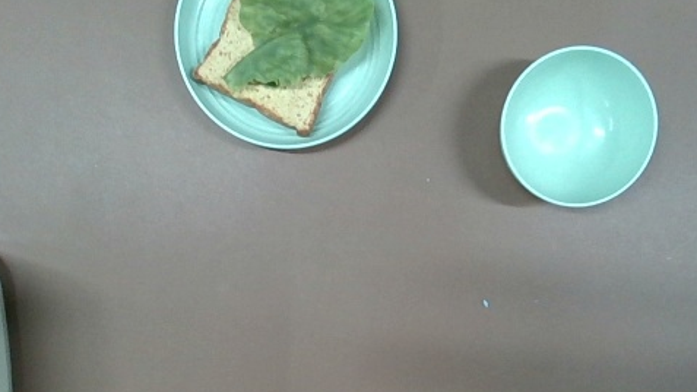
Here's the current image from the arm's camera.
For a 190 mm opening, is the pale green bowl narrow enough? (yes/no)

yes

